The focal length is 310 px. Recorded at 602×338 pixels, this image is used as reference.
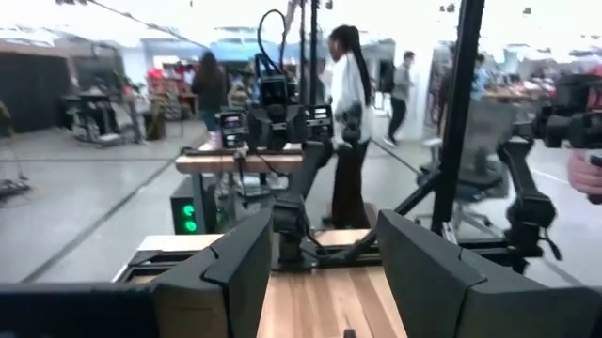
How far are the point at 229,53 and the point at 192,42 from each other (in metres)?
0.600

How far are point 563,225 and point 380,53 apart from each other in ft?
10.438

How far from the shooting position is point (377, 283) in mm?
662

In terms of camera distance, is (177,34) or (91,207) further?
(177,34)

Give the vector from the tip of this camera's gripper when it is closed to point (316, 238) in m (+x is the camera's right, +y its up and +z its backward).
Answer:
(0.026, -0.163, -0.725)

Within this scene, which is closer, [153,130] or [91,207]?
[91,207]

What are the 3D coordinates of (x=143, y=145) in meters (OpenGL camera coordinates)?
(-2.720, 0.452, -5.156)

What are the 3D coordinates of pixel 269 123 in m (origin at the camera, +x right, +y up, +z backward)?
(-0.054, 0.077, -0.491)

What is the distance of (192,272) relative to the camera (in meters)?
0.063

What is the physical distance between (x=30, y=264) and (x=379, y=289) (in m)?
2.504

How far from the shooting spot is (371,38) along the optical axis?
450.3cm

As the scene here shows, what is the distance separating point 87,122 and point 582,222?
6482mm

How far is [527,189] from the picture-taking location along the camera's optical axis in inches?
31.21

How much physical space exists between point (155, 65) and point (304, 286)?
16.895 ft

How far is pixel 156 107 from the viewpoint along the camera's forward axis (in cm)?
498.5

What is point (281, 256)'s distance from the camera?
28.41 inches

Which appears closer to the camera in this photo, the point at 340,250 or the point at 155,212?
the point at 340,250

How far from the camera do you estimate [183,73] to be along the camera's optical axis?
4874 millimetres

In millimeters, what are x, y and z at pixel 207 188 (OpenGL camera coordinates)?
(-575, -100, -1827)

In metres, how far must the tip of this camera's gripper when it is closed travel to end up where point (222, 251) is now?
0.047

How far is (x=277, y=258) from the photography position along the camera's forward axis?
0.725 meters

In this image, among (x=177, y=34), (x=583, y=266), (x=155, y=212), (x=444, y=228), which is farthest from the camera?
(x=177, y=34)

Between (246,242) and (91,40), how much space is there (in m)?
5.877

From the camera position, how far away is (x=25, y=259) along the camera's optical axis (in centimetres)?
210.8

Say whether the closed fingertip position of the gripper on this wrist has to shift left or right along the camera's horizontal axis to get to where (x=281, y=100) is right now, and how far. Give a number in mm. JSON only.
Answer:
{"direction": "left", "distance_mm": 46}

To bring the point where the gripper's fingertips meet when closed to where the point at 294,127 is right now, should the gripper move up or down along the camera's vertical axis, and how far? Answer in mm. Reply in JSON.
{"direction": "up", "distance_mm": 92}

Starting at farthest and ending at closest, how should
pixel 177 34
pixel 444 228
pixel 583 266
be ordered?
1. pixel 177 34
2. pixel 583 266
3. pixel 444 228
